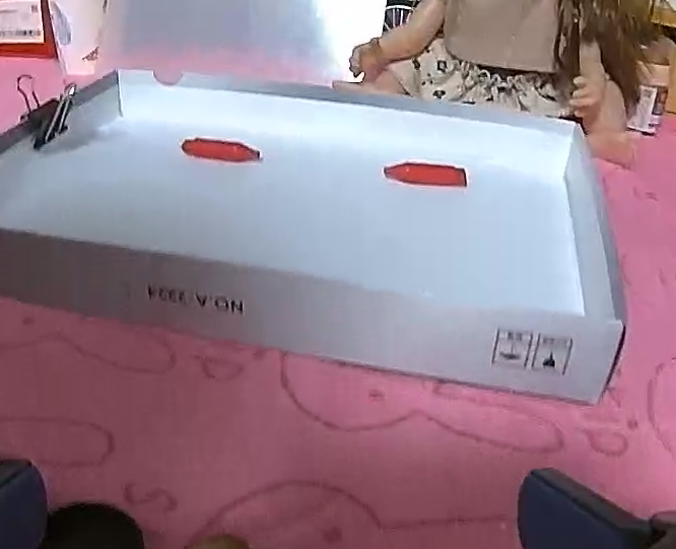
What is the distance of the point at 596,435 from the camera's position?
0.817ft

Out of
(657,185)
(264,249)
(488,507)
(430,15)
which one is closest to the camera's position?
(488,507)

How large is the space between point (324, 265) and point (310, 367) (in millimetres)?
71

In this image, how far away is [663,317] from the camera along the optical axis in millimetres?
319

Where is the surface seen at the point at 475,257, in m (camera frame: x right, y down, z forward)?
(0.064, -0.008, 0.347)

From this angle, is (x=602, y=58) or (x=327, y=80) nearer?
(x=602, y=58)

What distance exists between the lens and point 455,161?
0.445 meters

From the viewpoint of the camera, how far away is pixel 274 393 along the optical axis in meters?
0.259

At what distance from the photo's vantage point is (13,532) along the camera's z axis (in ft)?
0.348

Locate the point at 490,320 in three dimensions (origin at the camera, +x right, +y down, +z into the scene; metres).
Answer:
(0.052, 0.015, 0.253)

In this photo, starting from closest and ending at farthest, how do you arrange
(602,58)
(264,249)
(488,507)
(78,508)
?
(78,508) < (488,507) < (264,249) < (602,58)

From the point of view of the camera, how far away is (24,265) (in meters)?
0.289

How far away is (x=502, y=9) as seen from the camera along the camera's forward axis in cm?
50.5

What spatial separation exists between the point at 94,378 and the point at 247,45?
1.221 ft

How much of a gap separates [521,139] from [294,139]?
0.138m

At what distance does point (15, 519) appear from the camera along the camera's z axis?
10.7 centimetres

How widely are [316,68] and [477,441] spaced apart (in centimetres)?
38.3

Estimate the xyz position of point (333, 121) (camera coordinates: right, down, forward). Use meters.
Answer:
(-0.002, -0.095, 0.464)

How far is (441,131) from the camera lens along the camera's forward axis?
0.453 metres

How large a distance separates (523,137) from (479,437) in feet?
0.823

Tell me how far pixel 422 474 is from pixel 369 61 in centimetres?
36.8

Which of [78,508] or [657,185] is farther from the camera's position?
[657,185]
